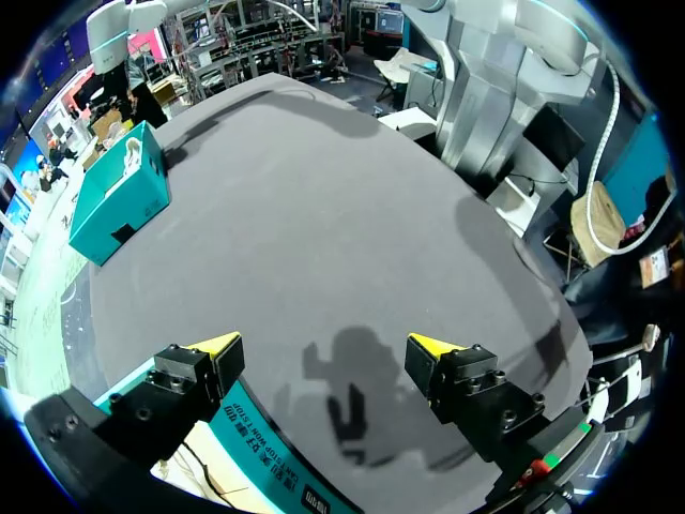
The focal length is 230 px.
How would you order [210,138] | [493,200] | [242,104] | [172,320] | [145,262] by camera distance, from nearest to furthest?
[172,320] < [145,262] < [210,138] < [242,104] < [493,200]

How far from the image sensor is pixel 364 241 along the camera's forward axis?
15.48 inches

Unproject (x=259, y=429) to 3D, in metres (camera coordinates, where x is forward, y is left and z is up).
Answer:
(0.225, 0.101, -0.232)

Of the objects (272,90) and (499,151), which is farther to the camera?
(272,90)

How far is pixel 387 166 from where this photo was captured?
1.564 feet

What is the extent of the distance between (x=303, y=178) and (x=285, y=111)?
0.335 m

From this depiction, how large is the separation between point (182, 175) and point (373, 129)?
1.774 feet

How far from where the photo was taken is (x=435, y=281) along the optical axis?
0.359m

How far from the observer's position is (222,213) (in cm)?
42.6

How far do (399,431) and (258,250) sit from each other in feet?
1.257

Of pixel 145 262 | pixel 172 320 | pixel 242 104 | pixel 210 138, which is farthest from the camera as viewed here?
pixel 242 104

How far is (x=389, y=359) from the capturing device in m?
0.307

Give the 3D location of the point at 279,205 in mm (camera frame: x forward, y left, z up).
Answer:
(431, 109, 101)

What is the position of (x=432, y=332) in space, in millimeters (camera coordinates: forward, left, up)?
(322, -155, -121)

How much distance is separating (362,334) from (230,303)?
0.220m

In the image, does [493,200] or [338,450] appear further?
[493,200]

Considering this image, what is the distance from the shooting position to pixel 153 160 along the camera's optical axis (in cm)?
42.6

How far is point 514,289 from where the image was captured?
345 mm

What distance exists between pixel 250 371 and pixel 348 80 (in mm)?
3317

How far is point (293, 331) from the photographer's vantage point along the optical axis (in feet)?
1.074

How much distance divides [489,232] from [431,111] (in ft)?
3.153

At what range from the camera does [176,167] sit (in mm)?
507
